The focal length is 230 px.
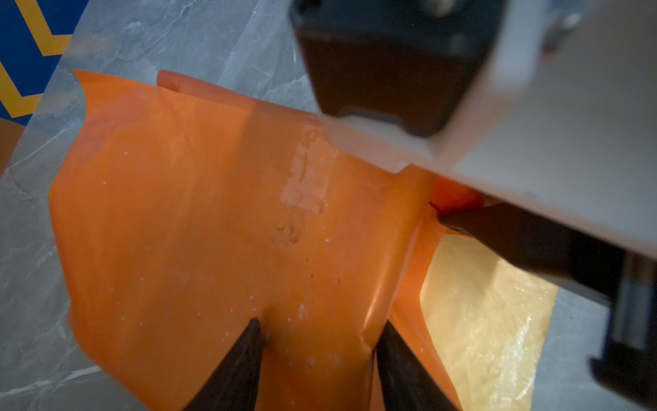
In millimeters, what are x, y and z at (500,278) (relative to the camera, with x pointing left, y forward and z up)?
(-108, 139, -43)

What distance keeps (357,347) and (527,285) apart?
124 millimetres

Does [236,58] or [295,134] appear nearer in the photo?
[295,134]

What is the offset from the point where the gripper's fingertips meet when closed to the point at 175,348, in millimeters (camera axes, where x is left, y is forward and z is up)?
(62, 2, -8)

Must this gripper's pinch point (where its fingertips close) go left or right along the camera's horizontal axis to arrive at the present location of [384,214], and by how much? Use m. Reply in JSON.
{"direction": "right", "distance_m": 0.023}

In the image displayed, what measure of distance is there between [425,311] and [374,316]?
85 mm

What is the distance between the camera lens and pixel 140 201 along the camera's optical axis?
120 mm

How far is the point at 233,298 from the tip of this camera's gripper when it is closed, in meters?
0.039

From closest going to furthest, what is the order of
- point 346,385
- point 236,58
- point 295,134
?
1. point 346,385
2. point 295,134
3. point 236,58

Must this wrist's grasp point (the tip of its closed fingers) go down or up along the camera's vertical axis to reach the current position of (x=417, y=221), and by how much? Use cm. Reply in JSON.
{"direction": "up", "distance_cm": 4.4}

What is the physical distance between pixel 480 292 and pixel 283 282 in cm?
12.4

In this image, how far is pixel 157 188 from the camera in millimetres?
119

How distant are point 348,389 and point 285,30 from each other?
0.245 m

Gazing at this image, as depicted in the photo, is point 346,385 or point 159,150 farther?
point 159,150

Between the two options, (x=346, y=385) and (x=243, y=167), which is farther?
(x=243, y=167)

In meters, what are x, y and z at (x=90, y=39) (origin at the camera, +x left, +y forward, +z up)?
(0.280, 0.279, 0.184)

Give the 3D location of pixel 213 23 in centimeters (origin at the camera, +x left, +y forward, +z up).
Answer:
(10.9, 23.1, 16.8)

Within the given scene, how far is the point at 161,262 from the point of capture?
0.359ft

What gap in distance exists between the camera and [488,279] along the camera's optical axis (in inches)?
5.51

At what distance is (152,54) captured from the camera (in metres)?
0.247

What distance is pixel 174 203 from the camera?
11.5cm

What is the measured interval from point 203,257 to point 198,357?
0.123 ft

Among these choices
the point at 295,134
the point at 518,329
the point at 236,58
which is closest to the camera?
the point at 295,134

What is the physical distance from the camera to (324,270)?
87 millimetres

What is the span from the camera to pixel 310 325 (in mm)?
83

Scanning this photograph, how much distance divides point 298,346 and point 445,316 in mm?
104

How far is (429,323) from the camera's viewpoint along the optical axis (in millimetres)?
142
